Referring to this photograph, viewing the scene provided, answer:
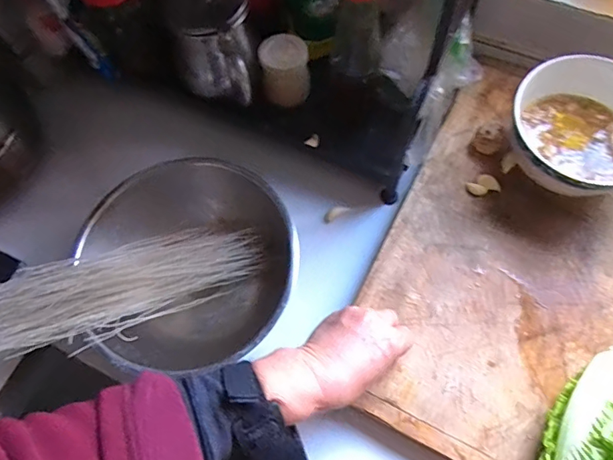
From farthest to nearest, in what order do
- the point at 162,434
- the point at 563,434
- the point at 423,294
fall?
the point at 423,294
the point at 563,434
the point at 162,434

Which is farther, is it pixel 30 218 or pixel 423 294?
pixel 30 218

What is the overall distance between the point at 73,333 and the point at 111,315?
0.035 meters

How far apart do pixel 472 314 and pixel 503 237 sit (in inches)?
3.79

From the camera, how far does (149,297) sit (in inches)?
17.48

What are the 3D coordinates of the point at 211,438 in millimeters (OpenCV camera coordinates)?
(-64, 140, 304)

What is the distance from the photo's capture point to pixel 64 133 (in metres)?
0.590

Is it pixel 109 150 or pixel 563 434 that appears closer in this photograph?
pixel 563 434

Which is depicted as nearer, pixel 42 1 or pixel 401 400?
pixel 401 400

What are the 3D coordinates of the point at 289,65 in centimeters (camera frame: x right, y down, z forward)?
(-2.0, -18.6, 51.3)

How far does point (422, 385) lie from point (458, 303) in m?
0.092

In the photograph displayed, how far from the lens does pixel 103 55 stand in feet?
1.792

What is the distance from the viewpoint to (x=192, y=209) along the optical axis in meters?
0.523

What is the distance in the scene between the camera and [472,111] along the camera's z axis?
55.6 centimetres

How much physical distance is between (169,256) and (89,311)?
0.294 feet

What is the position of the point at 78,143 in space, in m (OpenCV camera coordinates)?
(-0.297, -0.113, 0.592)

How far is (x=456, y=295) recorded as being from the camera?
1.543 ft

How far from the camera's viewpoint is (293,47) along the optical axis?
1.702ft

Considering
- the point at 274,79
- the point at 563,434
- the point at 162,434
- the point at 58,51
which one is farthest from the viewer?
the point at 58,51

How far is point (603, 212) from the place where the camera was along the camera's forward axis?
498 millimetres

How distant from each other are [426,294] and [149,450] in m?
0.302

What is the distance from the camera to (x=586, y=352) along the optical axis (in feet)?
1.447

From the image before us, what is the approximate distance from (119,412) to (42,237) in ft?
1.255
